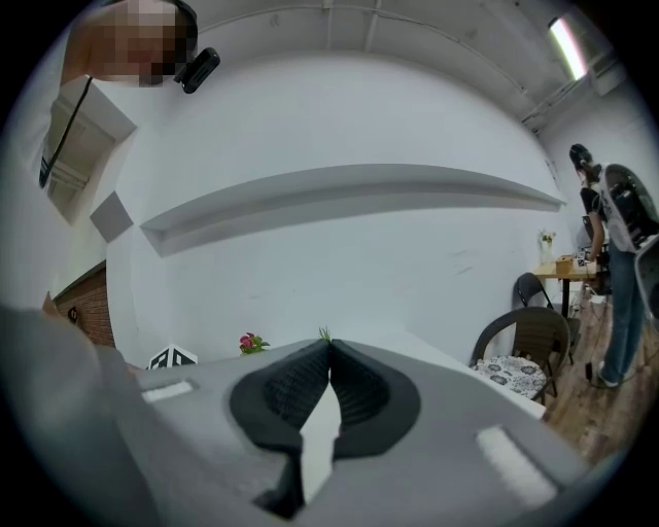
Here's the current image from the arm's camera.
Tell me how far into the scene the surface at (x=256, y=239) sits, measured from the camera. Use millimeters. 655
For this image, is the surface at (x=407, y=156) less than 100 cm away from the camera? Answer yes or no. Yes
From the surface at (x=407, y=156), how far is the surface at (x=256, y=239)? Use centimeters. 76.5
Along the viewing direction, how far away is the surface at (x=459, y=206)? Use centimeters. 76.3
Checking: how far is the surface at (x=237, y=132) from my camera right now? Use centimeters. 53.9
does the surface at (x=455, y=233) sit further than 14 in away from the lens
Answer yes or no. Yes
